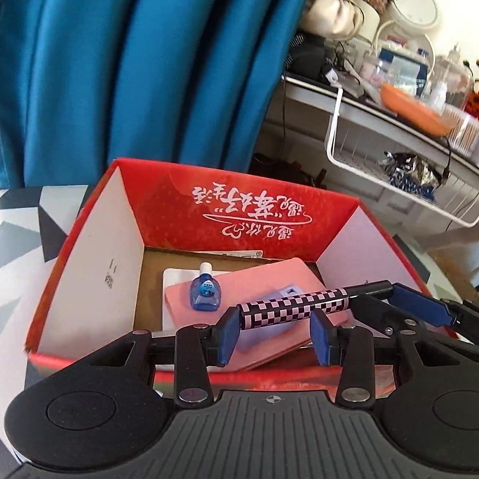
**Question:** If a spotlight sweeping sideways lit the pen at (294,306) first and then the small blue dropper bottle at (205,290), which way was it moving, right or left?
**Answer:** left

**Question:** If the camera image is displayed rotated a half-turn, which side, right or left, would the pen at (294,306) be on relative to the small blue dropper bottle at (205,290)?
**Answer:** left

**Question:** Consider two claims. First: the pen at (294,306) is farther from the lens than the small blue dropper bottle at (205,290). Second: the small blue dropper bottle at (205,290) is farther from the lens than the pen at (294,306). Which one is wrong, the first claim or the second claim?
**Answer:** the first claim

